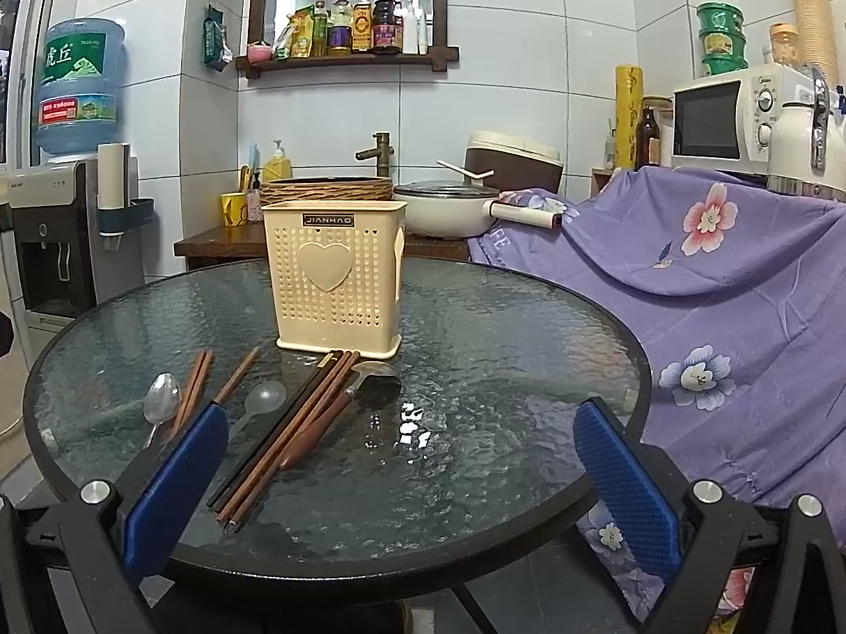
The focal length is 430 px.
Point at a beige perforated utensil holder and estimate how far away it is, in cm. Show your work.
Location: (334, 255)
Edge pixels: (271, 278), (400, 280)
Span in the image = √((400 - 271)² + (280 - 278)²) = 129 px
Physical span ≈ 13.6 cm
Distance from the camera = focal length · physical span / span in the image = 430 · 13.6 / 129 = 45.3 cm
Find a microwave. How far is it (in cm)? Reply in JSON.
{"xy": [725, 117], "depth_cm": 73.7}
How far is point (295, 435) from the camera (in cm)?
30.6
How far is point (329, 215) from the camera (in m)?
0.407
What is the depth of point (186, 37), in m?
1.001
